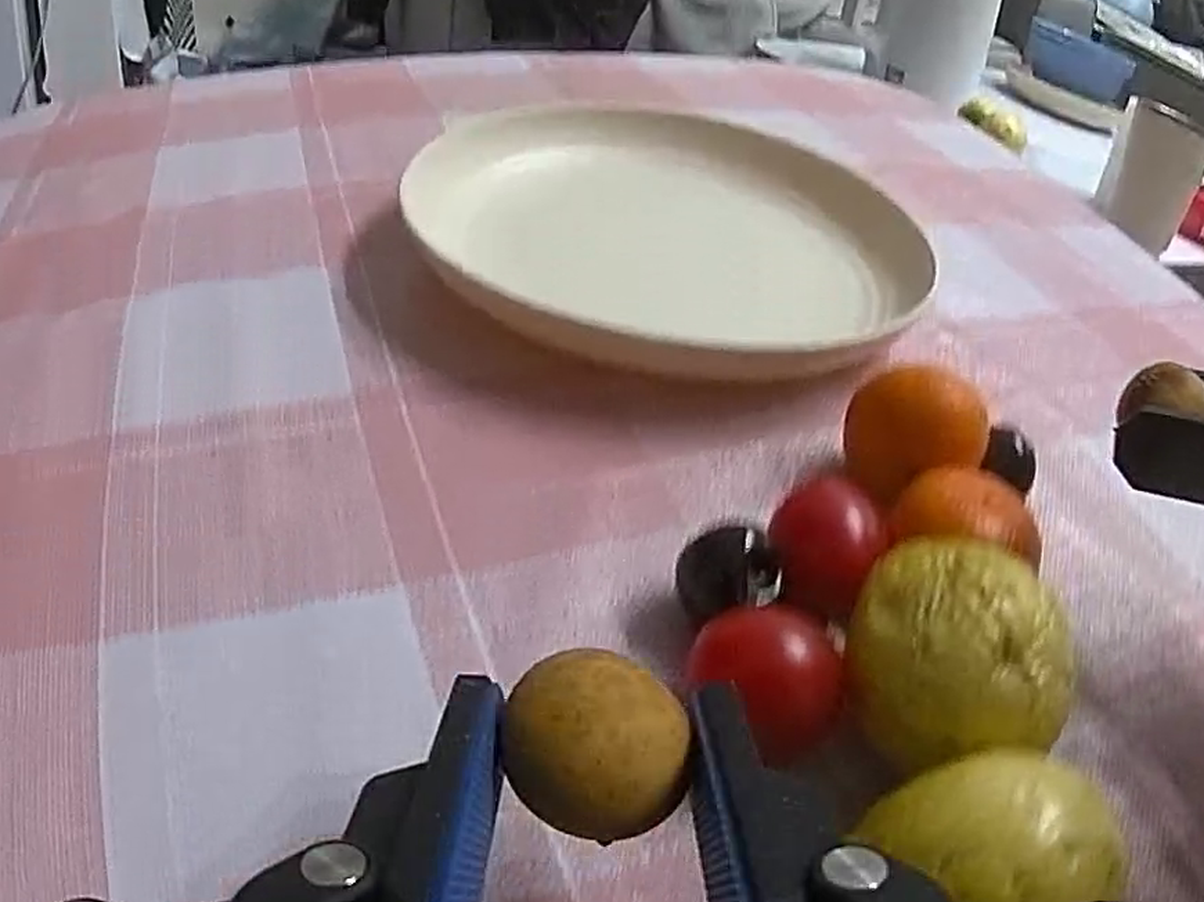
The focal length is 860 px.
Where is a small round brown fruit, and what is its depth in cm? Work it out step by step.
Location: (598, 738)
Opposite edges: (572, 834), (619, 656)
Size in pixels = √((619 - 572)² + (834 - 656)²) = 184 px
Physical size ≈ 2.5 cm
Depth = focal length × physical size / size in pixels = 860 × 2.5 / 184 = 11.7 cm
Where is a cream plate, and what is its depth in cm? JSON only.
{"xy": [674, 244], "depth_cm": 31.6}
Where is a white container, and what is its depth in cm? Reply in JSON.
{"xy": [1159, 157], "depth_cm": 58.7}
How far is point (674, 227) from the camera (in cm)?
32.6
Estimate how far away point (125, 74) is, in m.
1.152
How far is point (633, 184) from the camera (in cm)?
34.8
